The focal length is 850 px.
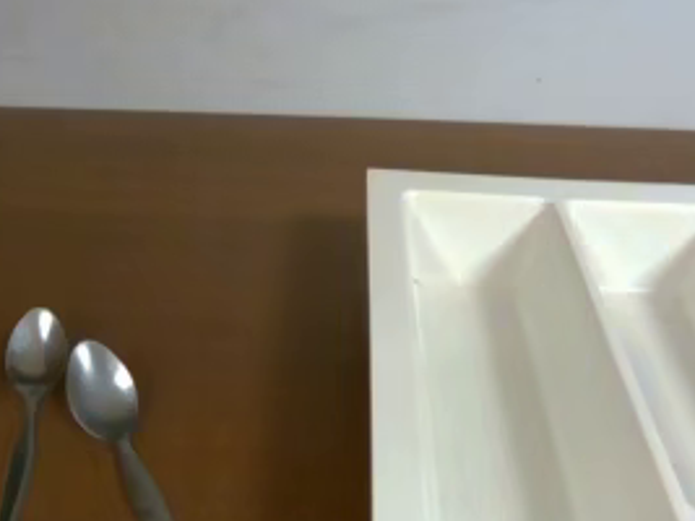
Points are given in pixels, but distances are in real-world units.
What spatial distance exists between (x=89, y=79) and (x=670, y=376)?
17.32 inches

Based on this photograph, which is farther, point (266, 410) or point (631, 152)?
point (631, 152)

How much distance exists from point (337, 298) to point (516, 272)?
0.305 ft

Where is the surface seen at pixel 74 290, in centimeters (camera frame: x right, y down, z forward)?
(-14.1, 1.5, 42.4)

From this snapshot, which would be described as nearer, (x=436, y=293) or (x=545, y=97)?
(x=436, y=293)

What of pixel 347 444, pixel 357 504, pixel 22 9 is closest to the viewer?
pixel 357 504

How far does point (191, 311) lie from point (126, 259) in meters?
0.06

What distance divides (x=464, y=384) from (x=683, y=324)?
12.7 centimetres

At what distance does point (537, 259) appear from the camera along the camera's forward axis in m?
0.43

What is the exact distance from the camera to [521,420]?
370 mm

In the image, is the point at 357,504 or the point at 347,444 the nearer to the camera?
the point at 357,504

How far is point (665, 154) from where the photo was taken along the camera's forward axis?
0.59 metres

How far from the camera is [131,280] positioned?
436 mm

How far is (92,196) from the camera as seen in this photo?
20.00 inches

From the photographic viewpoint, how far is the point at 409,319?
0.34m

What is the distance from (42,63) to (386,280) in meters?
0.38

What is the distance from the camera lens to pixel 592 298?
1.210 ft

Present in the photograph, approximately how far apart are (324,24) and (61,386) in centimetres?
34.2

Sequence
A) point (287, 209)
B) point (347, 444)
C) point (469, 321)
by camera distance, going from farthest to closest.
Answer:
point (287, 209) > point (469, 321) > point (347, 444)

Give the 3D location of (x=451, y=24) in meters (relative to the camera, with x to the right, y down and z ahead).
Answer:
(0.069, -0.161, 0.600)

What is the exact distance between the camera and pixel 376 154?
1.887ft

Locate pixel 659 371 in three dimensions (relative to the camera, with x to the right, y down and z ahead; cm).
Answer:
(14.4, 5.2, 40.8)

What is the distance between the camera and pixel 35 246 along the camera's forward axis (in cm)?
45.8
